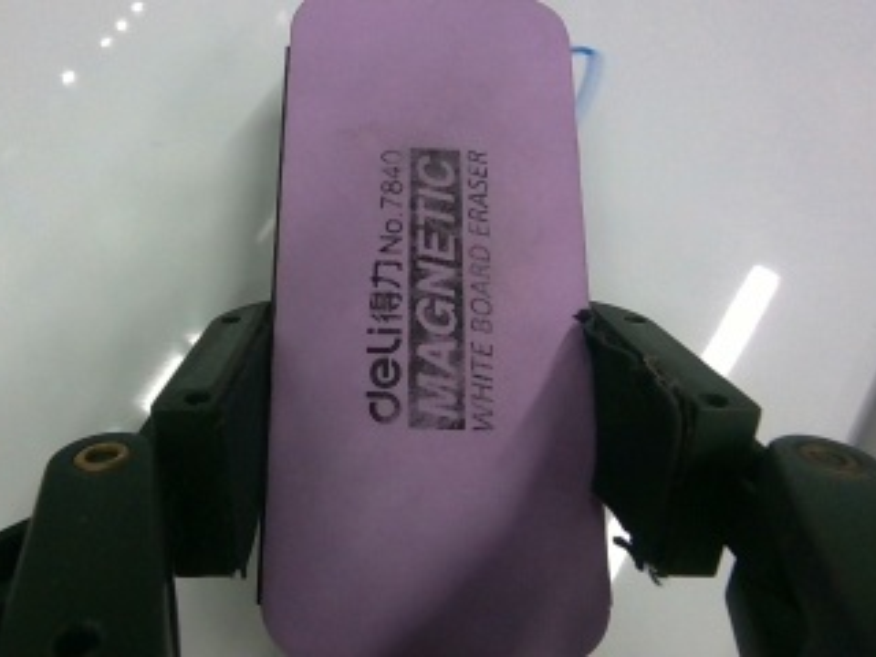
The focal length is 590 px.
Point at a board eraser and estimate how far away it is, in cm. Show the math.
Pixel: (436, 554)
Opposite edges: (275, 328), (578, 328)
Apparent size = 578 - 275 = 303 px
Physical size ≈ 4.2 cm
Distance = focal length × physical size / apparent size = 590 × 4.2 / 303 = 8.2 cm
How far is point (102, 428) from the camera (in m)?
0.118
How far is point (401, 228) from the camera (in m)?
0.084
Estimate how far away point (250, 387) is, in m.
0.075
